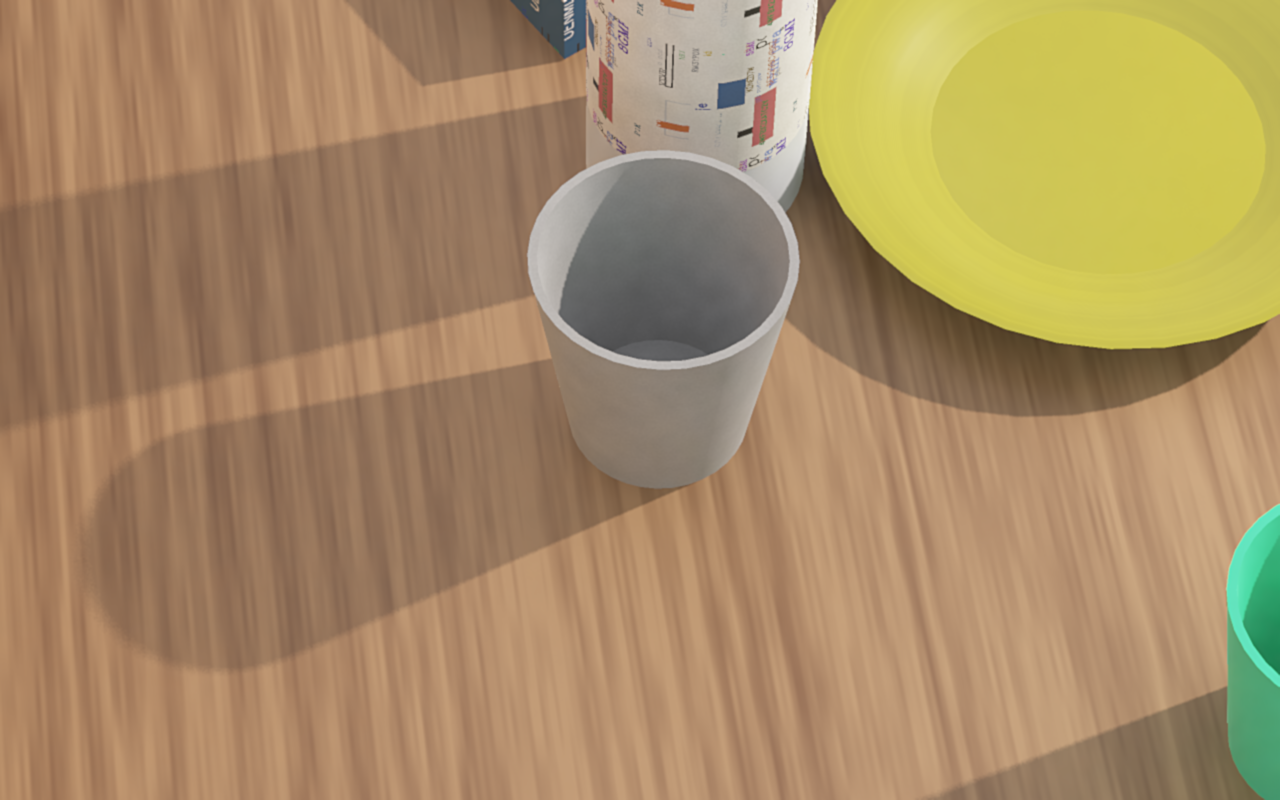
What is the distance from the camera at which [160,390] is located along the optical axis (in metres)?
1.294

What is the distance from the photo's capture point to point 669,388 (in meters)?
1.208

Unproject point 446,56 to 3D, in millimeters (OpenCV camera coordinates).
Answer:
(-69, -122, 1376)

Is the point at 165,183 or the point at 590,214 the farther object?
the point at 165,183

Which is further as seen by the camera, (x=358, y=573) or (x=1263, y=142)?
(x=1263, y=142)

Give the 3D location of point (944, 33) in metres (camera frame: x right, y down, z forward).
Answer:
(0.108, -0.130, 1.375)

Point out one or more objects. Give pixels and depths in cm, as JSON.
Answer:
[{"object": "cup", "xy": [661, 297], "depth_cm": 128.9}]

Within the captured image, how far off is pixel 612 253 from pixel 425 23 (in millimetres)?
160

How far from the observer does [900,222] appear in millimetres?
1318

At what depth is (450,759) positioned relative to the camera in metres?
1.217

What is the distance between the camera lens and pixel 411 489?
127.3 centimetres

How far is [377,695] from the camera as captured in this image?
4.033 feet

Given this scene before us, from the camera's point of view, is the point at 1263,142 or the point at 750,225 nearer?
the point at 750,225

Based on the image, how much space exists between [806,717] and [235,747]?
0.592ft

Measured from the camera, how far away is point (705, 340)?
51.05 inches

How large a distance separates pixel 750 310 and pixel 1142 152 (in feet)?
0.567

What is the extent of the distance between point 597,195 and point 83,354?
0.189 meters

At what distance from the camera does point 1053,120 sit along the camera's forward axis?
53.50 inches
